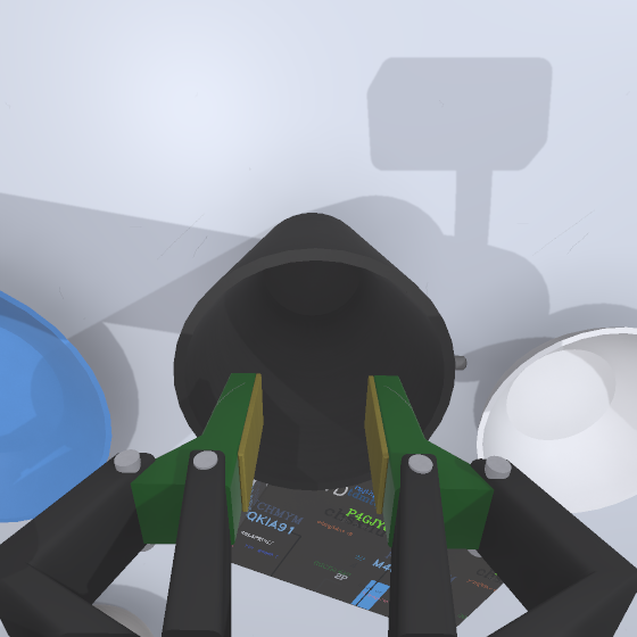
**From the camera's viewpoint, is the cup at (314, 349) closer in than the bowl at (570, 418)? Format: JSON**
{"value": true}

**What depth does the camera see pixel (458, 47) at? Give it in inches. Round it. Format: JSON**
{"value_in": 7}

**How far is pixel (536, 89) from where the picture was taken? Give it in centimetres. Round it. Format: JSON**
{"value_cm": 19}

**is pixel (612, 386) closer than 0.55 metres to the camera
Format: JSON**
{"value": true}

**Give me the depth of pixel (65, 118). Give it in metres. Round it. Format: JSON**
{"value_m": 0.19}

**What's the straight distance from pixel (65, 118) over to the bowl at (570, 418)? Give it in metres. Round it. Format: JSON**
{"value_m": 0.30}

